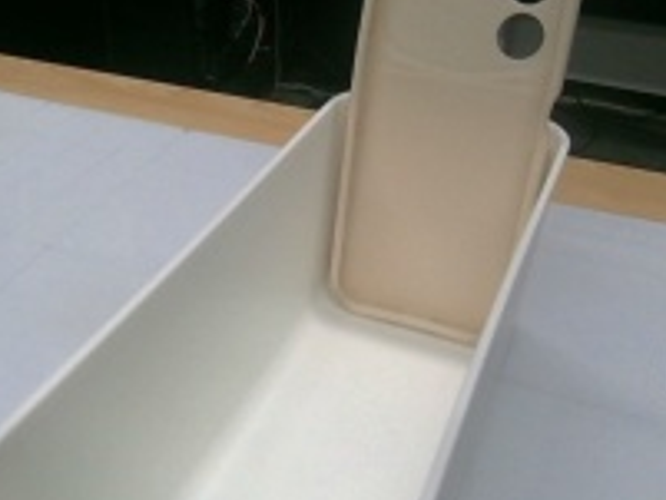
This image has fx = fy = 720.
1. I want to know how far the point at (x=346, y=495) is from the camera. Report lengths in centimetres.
roughly 26.7 centimetres
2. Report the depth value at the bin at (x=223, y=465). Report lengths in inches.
roughly 10.7 inches
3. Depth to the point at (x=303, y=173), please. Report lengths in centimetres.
roughly 29.3 centimetres
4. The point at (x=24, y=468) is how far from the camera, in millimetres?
roughly 173 millimetres
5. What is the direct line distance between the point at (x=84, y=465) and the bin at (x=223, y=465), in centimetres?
roughly 8.2 centimetres
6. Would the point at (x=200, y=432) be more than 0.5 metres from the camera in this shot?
no
